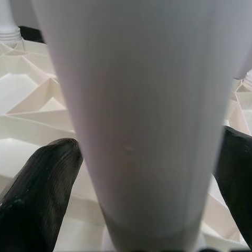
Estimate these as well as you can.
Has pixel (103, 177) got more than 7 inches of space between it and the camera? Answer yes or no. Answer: no
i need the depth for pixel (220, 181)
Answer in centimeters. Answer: It's 7.8 centimeters away.
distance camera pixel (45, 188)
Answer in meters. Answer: The camera is 0.062 meters from pixel (45, 188).
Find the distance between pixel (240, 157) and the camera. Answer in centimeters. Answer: Maybe 7.1 centimeters.
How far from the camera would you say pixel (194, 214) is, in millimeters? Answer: Approximately 73 millimeters.
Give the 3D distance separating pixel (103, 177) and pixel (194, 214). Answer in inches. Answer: Close to 1.3 inches.
